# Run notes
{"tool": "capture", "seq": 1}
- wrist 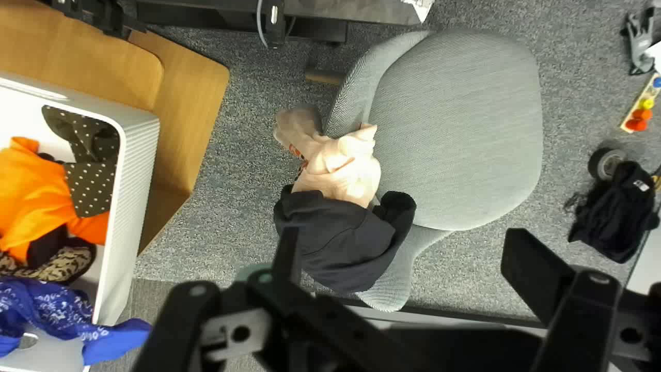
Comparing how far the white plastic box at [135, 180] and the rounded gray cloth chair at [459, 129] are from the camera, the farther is the rounded gray cloth chair.
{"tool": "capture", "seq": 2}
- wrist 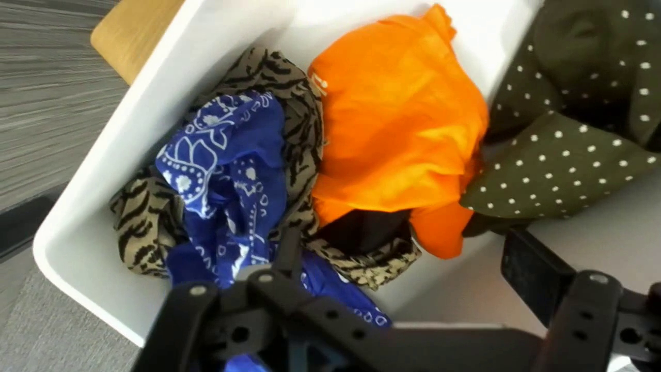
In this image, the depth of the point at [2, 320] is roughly 1281 millimetres.
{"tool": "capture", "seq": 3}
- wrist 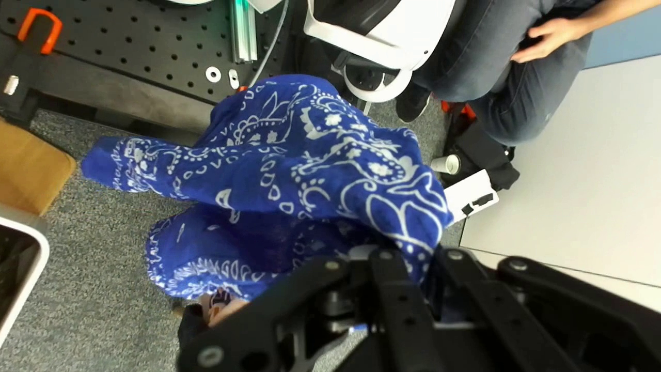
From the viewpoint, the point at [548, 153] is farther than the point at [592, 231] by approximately 237 millimetres.
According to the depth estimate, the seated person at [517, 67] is 1007 millimetres from the camera.
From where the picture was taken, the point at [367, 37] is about 420 millimetres away.
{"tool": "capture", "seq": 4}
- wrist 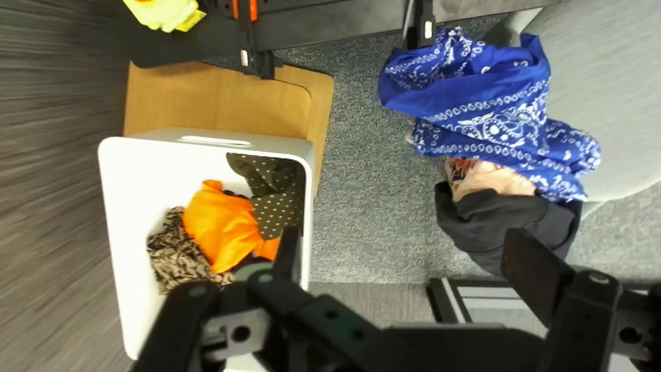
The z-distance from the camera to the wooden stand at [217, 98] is 642 millimetres.
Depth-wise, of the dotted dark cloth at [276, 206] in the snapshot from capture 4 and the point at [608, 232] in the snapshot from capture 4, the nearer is the dotted dark cloth at [276, 206] in the snapshot from capture 4.
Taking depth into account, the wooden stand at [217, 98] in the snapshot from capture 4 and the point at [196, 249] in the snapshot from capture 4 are 263 millimetres apart.
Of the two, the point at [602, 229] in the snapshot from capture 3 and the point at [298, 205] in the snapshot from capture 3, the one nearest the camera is the point at [298, 205] in the snapshot from capture 3.
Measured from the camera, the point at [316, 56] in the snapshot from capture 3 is 589 millimetres away.
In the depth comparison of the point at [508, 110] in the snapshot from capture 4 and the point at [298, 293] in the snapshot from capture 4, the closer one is the point at [298, 293] in the snapshot from capture 4.
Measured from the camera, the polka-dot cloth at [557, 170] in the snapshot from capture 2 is 253 millimetres away.
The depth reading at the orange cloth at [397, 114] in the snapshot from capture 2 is 266 millimetres.
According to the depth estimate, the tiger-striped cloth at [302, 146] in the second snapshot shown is 270 millimetres from the camera.
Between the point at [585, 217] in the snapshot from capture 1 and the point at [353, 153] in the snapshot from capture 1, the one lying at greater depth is the point at [585, 217] in the snapshot from capture 1.
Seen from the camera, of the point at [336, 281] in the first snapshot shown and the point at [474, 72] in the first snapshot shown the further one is the point at [474, 72] in the first snapshot shown.
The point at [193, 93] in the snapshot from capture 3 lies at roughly 486 millimetres from the camera.
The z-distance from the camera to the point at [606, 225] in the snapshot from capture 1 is 1489 millimetres.
